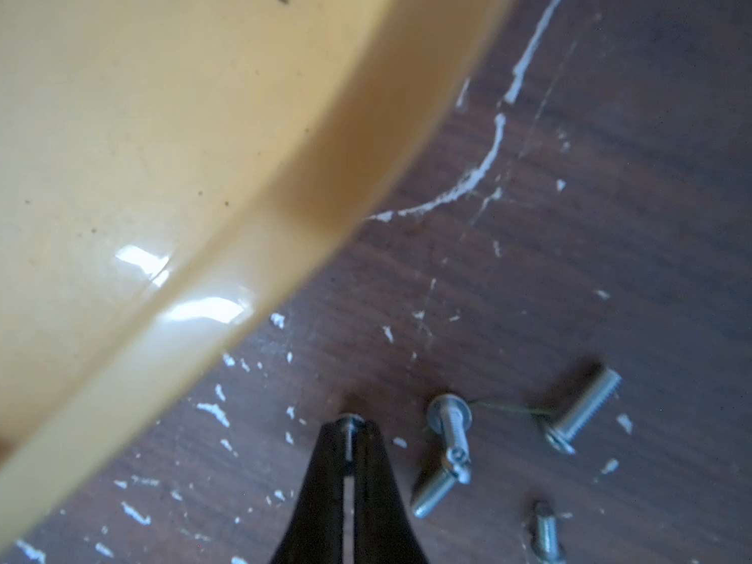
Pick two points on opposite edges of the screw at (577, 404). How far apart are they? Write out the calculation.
Actual span ≈ 2.3 cm
Edges: (552, 445), (603, 366)
Apparent span = sqrt((603 - 552)^2 + (445 - 366)^2) = 94 px
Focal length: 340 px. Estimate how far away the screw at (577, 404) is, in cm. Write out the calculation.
Distance from the camera = focal length * actual span / apparent span = 340 * 2.3 / 94 = 8.3 cm
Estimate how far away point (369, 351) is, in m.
0.09
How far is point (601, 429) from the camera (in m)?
0.09
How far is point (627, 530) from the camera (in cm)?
9.7
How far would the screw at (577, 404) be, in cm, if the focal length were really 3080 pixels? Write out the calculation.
Distance from the camera = focal length * actual span / apparent span = 3080 * 2.3 / 94 = 75.4 cm
